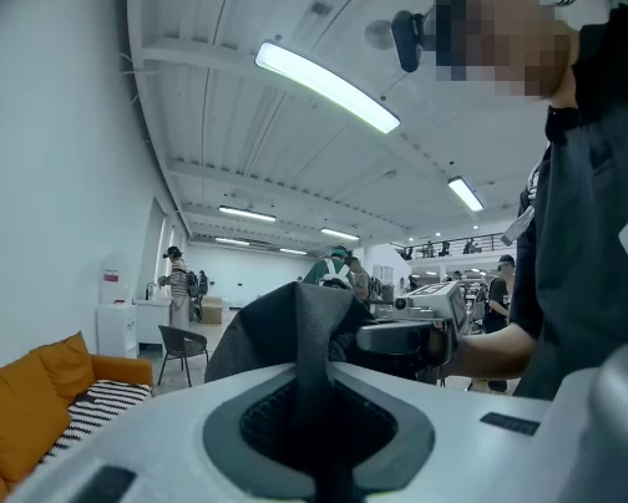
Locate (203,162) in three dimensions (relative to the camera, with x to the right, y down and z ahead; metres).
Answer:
(-1.655, -1.388, 2.513)

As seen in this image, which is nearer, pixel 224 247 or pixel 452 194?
pixel 452 194

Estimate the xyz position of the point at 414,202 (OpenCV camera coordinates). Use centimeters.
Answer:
(197.2, -99.7, 346.9)

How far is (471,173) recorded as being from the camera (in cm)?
226.8

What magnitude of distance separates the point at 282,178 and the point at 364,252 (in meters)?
2.761

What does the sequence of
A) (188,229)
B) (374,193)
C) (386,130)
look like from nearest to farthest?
(386,130) → (374,193) → (188,229)

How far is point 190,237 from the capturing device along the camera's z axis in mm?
4554

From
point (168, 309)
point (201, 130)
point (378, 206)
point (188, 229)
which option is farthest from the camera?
point (188, 229)

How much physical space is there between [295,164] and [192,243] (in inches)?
142.28

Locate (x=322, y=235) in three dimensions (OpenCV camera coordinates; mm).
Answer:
(212, -412, 4937)

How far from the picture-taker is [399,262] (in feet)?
15.725

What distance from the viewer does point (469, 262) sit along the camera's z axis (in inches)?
156.69

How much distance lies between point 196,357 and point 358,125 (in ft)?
11.758

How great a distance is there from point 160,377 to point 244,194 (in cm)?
337.5

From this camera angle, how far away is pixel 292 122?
1.877m

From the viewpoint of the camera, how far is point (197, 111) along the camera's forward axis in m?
1.591

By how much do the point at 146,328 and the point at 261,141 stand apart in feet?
9.671

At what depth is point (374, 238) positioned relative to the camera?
4.754 meters

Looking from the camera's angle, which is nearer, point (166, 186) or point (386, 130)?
point (386, 130)

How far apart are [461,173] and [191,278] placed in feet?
14.737

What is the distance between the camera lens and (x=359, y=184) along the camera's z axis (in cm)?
310.0

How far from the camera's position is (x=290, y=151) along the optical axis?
236.6 cm

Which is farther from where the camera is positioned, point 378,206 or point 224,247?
point 224,247
